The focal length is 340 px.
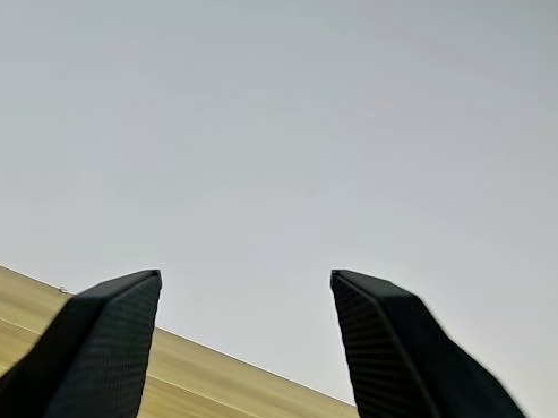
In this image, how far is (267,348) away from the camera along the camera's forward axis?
2.311 feet

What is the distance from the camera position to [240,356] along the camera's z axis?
70.0cm

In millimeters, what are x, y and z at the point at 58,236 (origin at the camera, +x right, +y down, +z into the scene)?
(-450, 54, 664)

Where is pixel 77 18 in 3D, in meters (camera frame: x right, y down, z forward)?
(-0.384, -0.361, 0.667)

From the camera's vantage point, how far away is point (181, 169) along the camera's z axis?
0.69m

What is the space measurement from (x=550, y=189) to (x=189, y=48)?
78.4cm

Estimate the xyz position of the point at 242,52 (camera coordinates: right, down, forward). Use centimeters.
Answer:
(-7.3, -30.1, 70.4)

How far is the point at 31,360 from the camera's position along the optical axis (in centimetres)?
5.4

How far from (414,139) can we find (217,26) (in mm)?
447

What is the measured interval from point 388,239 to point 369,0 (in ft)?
1.53

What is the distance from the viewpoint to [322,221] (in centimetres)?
71.6

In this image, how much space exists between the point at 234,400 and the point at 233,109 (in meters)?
0.54

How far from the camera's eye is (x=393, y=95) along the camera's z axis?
738 mm

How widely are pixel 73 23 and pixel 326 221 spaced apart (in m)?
0.62

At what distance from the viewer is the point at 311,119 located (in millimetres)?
719

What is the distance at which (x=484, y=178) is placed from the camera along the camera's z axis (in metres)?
0.75

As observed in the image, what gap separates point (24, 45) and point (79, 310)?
81.2cm

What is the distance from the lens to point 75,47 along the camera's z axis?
0.67 meters
